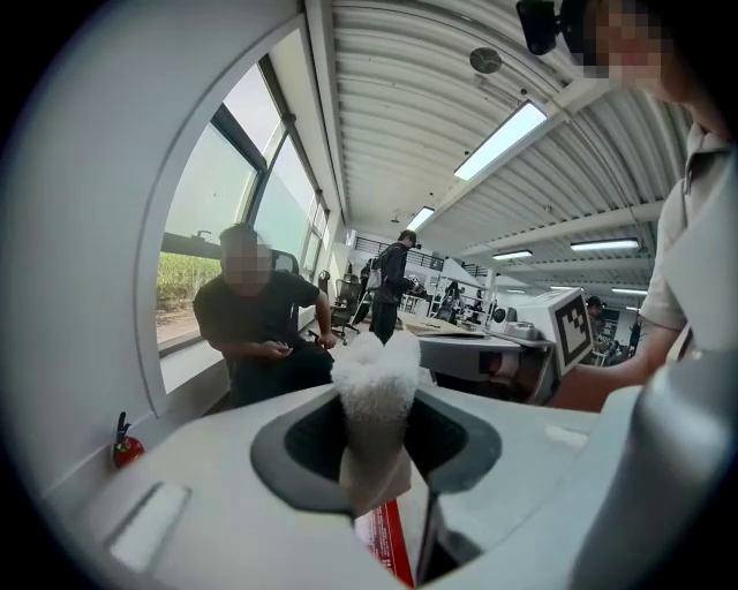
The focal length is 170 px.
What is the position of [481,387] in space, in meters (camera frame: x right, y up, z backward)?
(0.113, -0.093, -0.148)

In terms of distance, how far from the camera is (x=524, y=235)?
9.250 feet

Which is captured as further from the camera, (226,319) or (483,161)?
(483,161)

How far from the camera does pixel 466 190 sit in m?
2.095

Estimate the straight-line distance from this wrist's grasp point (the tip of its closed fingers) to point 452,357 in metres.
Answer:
0.065

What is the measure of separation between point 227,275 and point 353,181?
3.159 meters

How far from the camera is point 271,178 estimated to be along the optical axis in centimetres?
144.0

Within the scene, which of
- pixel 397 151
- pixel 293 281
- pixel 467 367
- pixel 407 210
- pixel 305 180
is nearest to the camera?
pixel 467 367

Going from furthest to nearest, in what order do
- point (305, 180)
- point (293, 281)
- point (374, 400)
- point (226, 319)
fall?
1. point (305, 180)
2. point (293, 281)
3. point (226, 319)
4. point (374, 400)

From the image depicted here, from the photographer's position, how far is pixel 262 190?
1280 mm

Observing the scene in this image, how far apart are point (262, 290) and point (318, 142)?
206.2 cm

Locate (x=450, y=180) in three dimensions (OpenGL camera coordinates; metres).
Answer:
(1.212, 1.762, -2.212)

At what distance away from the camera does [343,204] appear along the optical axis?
3650 millimetres

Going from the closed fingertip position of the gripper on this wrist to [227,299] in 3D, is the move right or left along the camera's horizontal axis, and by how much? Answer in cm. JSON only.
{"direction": "left", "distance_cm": 58.8}

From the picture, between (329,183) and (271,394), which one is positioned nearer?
(271,394)

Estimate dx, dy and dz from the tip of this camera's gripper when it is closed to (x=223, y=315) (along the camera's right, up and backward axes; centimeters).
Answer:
(-60.9, -2.2, -48.0)

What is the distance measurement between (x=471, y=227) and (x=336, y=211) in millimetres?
3154

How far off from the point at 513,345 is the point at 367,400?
0.130 meters

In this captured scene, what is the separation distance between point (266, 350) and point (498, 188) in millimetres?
3226

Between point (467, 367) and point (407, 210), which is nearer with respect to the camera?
point (467, 367)

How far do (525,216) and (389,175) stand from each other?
2.491 metres

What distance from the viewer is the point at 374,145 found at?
6.245 ft

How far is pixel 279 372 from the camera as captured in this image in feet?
2.438

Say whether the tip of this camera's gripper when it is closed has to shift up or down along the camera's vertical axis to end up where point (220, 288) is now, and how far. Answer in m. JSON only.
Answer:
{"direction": "up", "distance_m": 0.087}

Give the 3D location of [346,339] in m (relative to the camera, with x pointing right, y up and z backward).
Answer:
(-0.416, -0.762, -3.038)

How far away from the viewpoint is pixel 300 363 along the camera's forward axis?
82.5cm

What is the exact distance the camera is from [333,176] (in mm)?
2493
